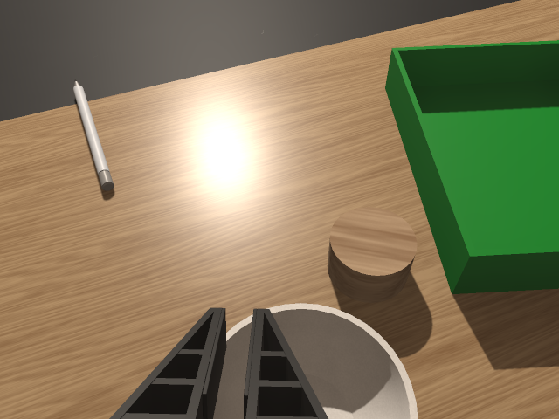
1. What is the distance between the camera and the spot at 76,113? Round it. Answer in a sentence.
I'd say 38 cm.
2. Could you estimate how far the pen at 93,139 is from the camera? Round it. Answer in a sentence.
Its depth is about 34 cm.
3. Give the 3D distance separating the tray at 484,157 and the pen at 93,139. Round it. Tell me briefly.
Approximately 27 cm.
